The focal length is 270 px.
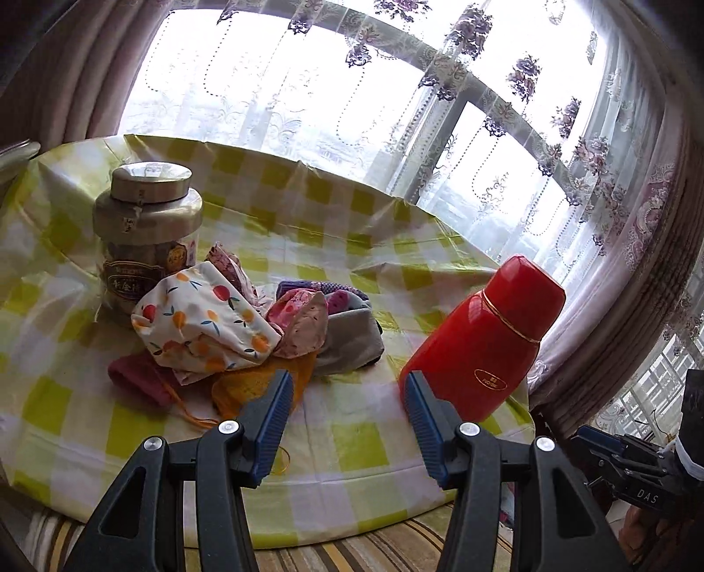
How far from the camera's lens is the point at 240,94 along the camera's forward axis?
1.393 feet

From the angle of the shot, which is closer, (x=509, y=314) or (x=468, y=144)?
(x=509, y=314)

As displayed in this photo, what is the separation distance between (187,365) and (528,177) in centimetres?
96.5

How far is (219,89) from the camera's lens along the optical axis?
0.40m

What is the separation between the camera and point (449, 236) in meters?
0.61

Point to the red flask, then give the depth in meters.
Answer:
(484, 348), 0.247 meters

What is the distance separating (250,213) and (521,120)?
796mm

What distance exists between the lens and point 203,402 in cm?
22.5

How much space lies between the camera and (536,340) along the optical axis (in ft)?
0.78

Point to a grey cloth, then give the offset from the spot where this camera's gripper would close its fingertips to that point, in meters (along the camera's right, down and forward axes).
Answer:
(352, 339), offset (0.006, 0.006, 0.174)

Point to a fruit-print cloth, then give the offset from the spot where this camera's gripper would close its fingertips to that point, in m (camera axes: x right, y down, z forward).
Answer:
(202, 322), offset (-0.125, -0.019, 0.081)

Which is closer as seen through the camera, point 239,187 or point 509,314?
point 509,314

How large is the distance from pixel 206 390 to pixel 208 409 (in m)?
0.02

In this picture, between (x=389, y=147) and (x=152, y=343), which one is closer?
(x=152, y=343)

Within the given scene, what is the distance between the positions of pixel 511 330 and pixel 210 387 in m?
0.31

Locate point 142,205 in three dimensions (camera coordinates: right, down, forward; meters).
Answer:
(-0.191, -0.092, 0.188)

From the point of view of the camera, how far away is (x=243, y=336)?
9.78 inches

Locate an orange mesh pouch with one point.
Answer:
(246, 387)

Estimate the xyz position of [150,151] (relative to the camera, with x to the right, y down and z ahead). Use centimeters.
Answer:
(-40.4, -31.4, 38.2)

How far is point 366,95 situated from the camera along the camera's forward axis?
492mm

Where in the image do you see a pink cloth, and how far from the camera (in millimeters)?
[304,322], 260 millimeters

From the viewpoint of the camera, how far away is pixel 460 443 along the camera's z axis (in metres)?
0.07

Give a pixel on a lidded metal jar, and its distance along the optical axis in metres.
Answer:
[145, 237], 0.194 metres
